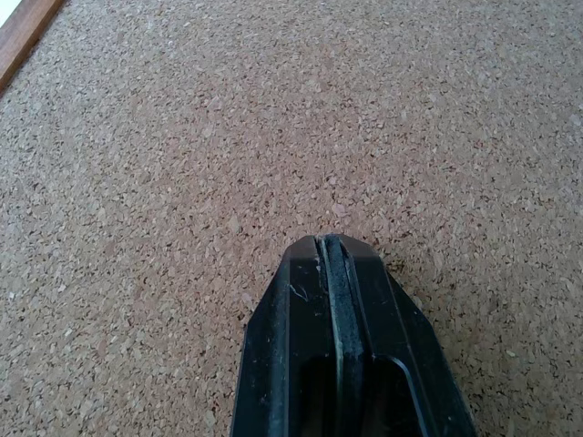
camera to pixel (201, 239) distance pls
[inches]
4.4 in
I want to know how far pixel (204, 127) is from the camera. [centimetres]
12.9 cm
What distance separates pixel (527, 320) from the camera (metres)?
0.095 m
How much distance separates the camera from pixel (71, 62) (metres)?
0.148 m
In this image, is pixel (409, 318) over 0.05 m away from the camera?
yes
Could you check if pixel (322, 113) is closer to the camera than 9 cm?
no
